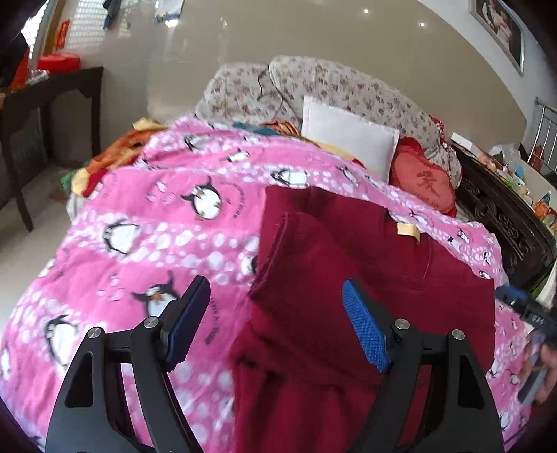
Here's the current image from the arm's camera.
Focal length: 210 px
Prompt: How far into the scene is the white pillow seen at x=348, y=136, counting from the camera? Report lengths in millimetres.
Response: About 677 millimetres

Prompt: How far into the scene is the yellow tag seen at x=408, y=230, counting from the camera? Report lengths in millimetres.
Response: About 249 millimetres

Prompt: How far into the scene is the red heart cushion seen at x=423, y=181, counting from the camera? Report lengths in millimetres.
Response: About 720 millimetres

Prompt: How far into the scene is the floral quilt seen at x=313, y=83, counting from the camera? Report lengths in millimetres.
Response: About 697 millimetres

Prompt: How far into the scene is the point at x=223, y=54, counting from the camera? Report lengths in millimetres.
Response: About 810 millimetres

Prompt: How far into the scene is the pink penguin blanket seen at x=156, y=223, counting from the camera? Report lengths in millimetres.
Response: About 219 millimetres

